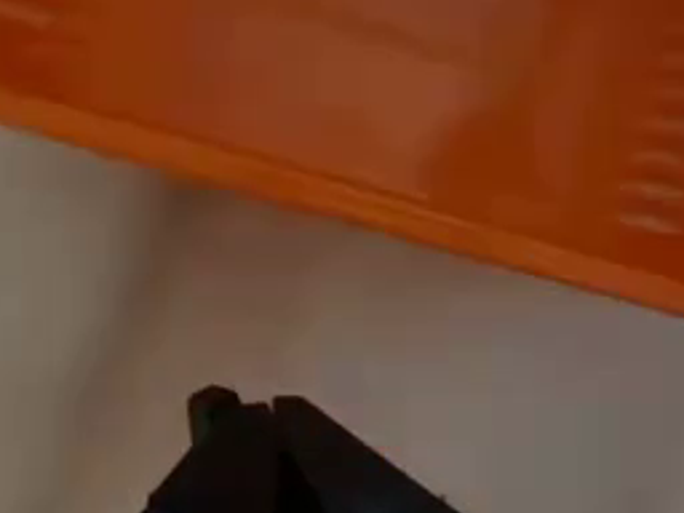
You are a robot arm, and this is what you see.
Identify whichever of the spot at pixel [642, 134] and the spot at pixel [567, 276] lies farther from the camera. the spot at pixel [642, 134]
Determine the distance from the spot at pixel [177, 375] to the orange basket at pixel [460, 22]. 4.2 inches
Give me the direct distance from the spot at pixel [642, 134] to the spot at pixel [239, 279]. 4.0 inches
